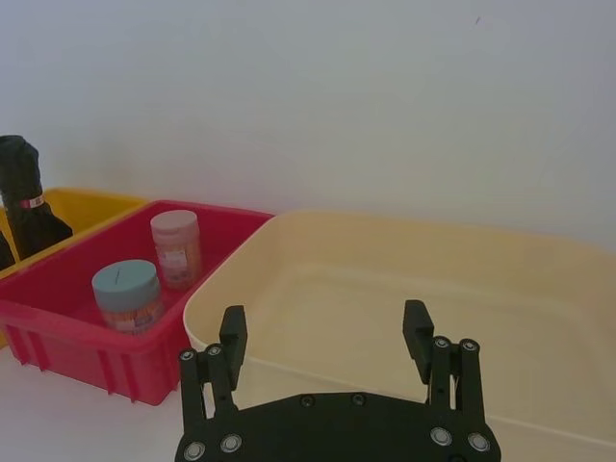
### how far is point (439,213) from the cream plastic tub seen at (386,280) in real life
Report lengths in cm.
10.2 cm

### What distance separates the cream plastic tub seen at (386,280) from the camera in cm?
46.1 cm

### Looking at this photo, what's the depth of point (142,441) in cm?
27.9 cm

### How far from the camera would you say point (398,149) is in cm?
43.0 cm

